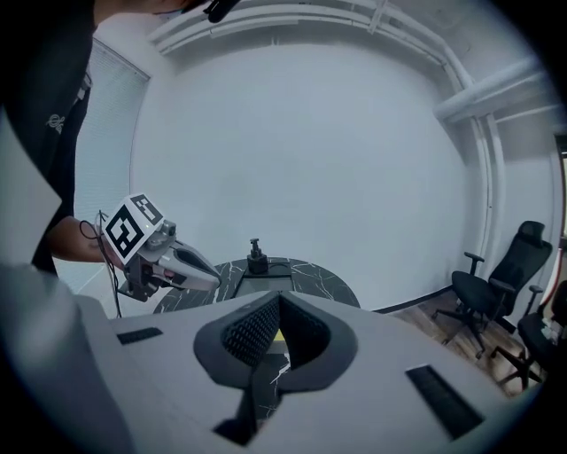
the spot at pixel <179, 300> or the spot at pixel <378, 204> in front: spot at pixel <179, 300>
the spot at pixel <171, 246> / the spot at pixel <329, 106> distance (centimetres): 117
the spot at pixel <296, 143> observed depth (centimetres): 80
sensor-to-spot at pixel <373, 150> distance (centimetres): 78
farthest of the spot at pixel <171, 246> and the spot at pixel <329, 106>: spot at pixel <329, 106>
